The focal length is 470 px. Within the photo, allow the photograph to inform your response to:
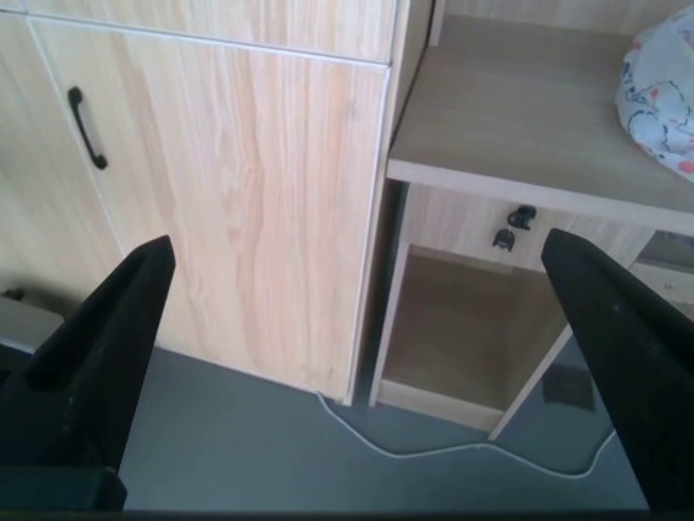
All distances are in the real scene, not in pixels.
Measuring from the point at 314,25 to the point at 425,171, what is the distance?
8.06 inches

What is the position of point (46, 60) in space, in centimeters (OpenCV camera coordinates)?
(-38.1, -25.5, 57.9)

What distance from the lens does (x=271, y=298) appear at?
81.9 cm

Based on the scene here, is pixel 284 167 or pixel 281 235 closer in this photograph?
pixel 284 167

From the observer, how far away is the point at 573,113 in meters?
0.662

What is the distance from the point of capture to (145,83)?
573 millimetres

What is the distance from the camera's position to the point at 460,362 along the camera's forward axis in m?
1.041

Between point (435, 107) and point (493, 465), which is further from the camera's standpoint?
point (493, 465)

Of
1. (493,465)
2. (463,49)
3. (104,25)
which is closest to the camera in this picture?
(104,25)

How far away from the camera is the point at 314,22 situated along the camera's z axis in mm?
485

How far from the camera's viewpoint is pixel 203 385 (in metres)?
1.082

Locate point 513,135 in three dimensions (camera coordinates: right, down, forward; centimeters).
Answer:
(21.1, -15.7, 62.4)

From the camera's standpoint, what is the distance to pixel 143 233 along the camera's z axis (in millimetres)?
763

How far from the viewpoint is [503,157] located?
0.593m

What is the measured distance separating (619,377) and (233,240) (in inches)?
26.73

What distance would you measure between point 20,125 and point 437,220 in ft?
2.027

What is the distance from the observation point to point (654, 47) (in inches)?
24.49

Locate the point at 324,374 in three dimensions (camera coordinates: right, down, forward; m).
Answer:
(-0.047, 0.233, 0.954)

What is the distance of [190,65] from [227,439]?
777 millimetres

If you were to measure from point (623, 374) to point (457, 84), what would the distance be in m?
0.663

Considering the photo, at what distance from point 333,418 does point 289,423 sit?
3.85 inches

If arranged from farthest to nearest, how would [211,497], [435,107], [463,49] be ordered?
[211,497], [463,49], [435,107]

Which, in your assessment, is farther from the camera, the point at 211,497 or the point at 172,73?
the point at 211,497
